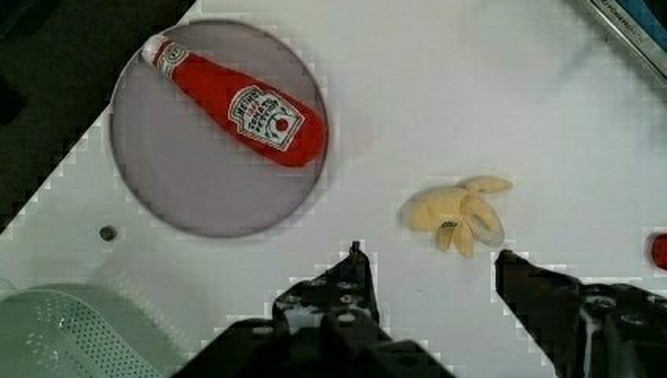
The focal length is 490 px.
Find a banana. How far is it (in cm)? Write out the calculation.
Location: (455, 213)
Edges: (416, 208), (500, 220)
Size in pixels = sqrt((500 - 416)^2 + (220 - 208)^2) = 85 px
Physical size ≈ 9.6 cm
Distance = focal length * physical size / size in pixels = 490 * 9.6 / 85 = 55.3 cm
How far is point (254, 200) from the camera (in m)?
0.564
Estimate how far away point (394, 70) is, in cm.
58.0
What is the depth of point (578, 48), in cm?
58.2
